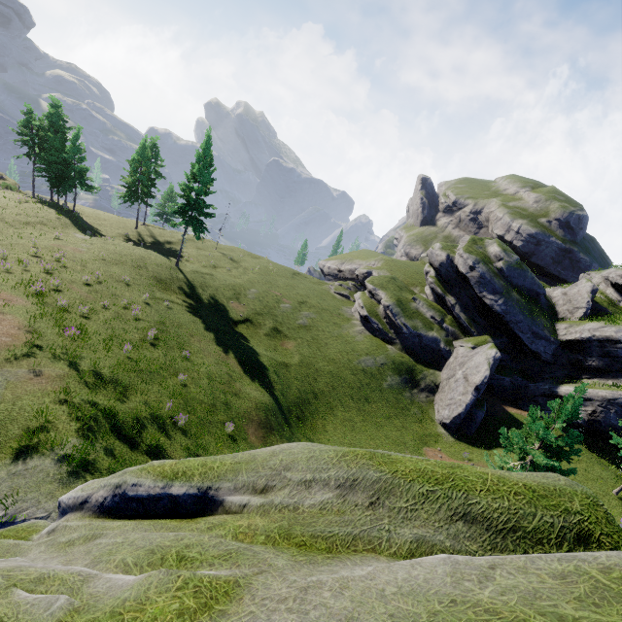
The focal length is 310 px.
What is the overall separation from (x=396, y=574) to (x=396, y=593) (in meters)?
0.17

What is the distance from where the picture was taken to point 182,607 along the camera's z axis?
207 cm

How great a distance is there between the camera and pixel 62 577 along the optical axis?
8.79ft

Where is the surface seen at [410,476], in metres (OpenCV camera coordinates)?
(0.96, 1.59, 2.99)

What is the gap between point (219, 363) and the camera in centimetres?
2453

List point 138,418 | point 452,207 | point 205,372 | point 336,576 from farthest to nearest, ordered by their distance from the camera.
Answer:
point 452,207 → point 205,372 → point 138,418 → point 336,576

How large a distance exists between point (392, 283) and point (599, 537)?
4236 centimetres

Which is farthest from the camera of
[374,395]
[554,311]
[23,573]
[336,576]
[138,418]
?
[554,311]

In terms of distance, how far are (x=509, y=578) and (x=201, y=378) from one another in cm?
2177

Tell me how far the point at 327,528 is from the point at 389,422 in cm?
2870

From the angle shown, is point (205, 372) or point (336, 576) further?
point (205, 372)

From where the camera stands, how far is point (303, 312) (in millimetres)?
40562

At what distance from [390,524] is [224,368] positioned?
22.9 metres

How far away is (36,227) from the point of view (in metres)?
31.0

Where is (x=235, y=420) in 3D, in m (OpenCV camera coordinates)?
(-4.84, 7.03, 19.98)

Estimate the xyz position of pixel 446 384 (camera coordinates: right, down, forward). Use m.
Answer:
(14.56, 7.88, 33.41)

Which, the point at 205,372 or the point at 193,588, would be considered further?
the point at 205,372

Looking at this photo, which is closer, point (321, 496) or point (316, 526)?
point (316, 526)

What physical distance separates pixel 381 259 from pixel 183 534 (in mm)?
54354

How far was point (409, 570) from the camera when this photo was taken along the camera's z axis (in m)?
2.03

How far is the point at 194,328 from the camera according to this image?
27750 millimetres

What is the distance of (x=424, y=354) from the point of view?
3750cm

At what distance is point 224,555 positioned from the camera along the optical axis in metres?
2.66
